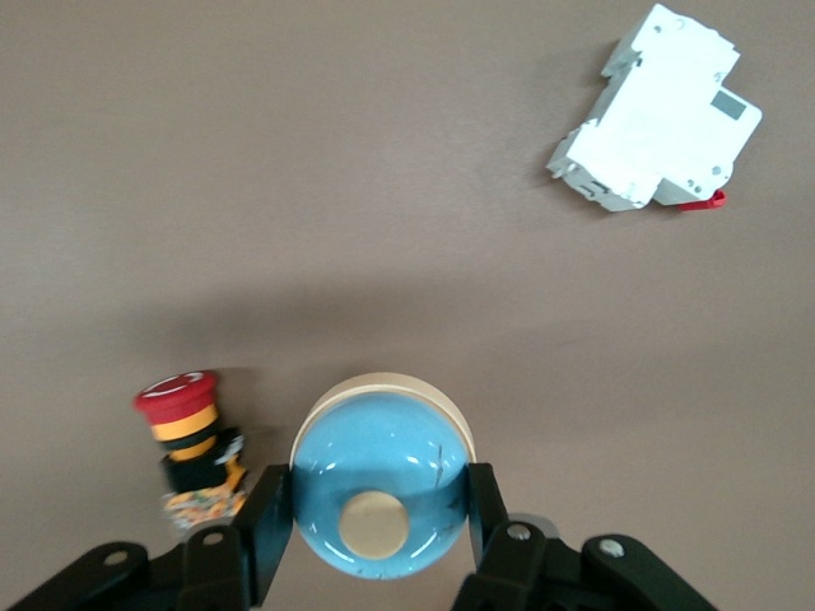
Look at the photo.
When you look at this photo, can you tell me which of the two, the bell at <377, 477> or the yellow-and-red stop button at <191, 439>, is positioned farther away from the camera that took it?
the yellow-and-red stop button
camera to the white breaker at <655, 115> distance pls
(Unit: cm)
21 cm
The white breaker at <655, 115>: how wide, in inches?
3 in
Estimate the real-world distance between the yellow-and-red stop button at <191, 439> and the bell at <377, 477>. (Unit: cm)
14 cm
